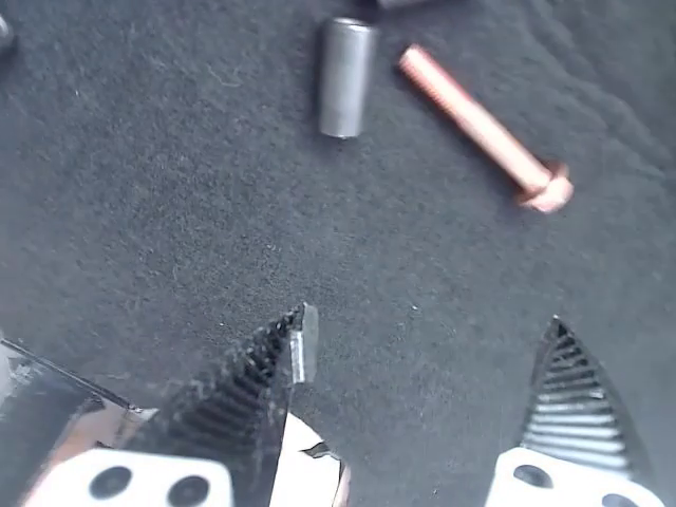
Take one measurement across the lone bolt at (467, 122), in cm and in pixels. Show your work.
Actual span ≈ 7.8 cm
Edges: (399, 66), (564, 203)
Span in the image = √((564 − 399)² + (203 − 66)²) = 214 px
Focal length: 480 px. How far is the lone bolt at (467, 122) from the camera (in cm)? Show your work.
Depth = focal length × actual span / span in the image = 480 × 7.8 / 214 = 17.5 cm
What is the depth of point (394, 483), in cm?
27.9
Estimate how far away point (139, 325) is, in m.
0.23
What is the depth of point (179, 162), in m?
0.19
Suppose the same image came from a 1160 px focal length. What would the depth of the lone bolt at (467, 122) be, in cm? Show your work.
Depth = focal length × actual span / span in the image = 1160 × 7.8 / 214 = 42.3 cm
